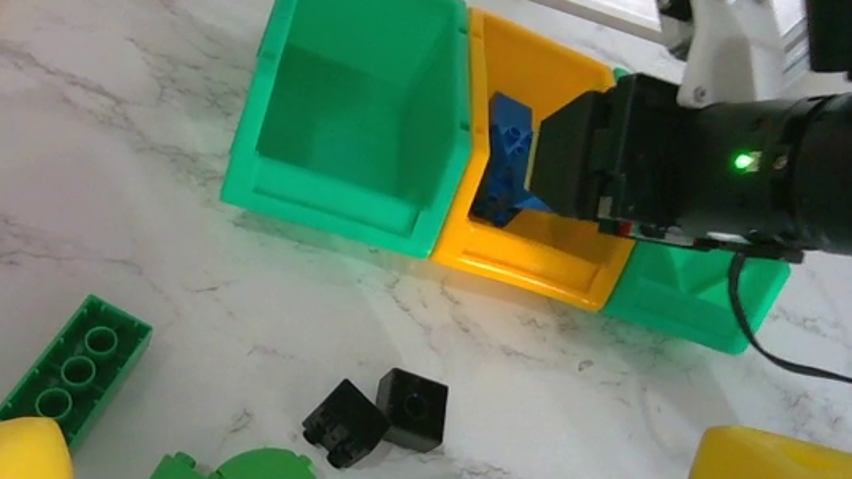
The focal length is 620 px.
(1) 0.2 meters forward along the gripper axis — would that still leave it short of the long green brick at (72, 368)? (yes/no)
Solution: no
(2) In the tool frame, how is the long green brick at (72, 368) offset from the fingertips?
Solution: left by 130 millimeters, down by 94 millimeters, forward by 133 millimeters
